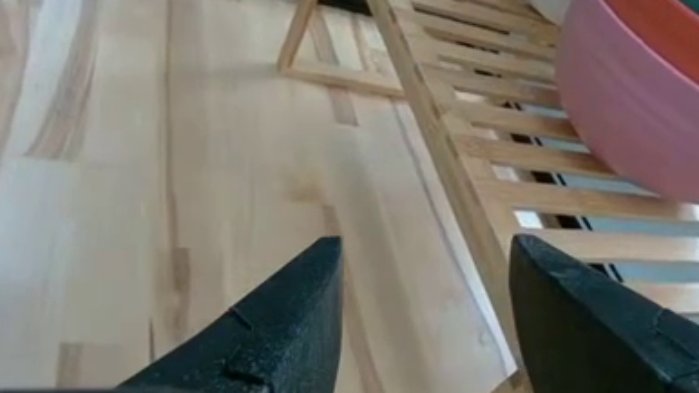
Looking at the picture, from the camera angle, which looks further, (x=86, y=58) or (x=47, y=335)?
(x=86, y=58)

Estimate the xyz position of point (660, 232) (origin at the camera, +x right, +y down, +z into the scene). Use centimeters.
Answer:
(15.6, 1.8, 28.5)

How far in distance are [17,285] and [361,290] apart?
0.20m

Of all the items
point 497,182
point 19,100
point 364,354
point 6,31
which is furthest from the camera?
point 6,31

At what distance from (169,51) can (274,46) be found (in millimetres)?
108

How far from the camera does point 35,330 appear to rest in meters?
0.32

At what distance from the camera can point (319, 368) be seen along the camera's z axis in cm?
8.1

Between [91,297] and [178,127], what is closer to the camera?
[91,297]

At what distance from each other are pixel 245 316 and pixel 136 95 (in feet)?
1.40

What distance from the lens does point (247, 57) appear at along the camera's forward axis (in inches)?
21.57

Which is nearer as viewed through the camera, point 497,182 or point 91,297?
point 497,182

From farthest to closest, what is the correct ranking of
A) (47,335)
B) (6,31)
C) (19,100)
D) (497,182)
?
(6,31)
(19,100)
(47,335)
(497,182)

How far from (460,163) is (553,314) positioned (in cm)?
17.8

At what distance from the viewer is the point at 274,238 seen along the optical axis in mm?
416

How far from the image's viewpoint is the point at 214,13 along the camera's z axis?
57.7 centimetres

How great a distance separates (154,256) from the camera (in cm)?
37.2

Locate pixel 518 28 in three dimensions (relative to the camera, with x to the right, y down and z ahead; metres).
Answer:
(0.114, -0.114, 0.386)

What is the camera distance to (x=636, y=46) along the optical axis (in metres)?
0.24

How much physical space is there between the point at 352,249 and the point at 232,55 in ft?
0.74

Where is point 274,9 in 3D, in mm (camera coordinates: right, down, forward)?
(-79, -198, 624)

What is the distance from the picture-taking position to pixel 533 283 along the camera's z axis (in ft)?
0.31

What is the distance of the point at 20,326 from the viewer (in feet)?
1.04

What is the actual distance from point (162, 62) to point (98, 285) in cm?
22.4
